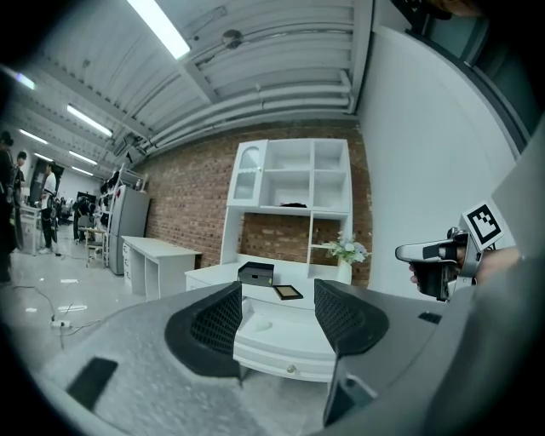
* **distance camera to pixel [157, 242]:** 1.41m
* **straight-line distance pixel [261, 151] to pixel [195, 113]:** 1.26m
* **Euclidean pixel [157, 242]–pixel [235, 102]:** 2.06m
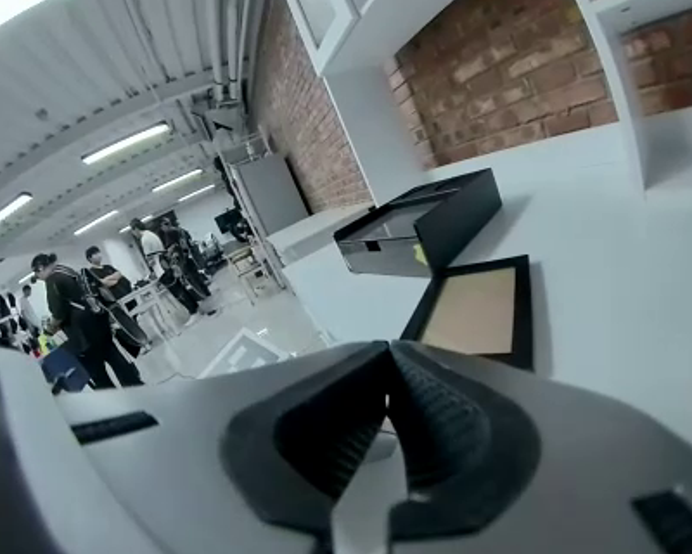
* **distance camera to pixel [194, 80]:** 2.28m
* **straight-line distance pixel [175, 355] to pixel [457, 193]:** 3.39m
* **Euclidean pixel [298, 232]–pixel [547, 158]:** 1.34m
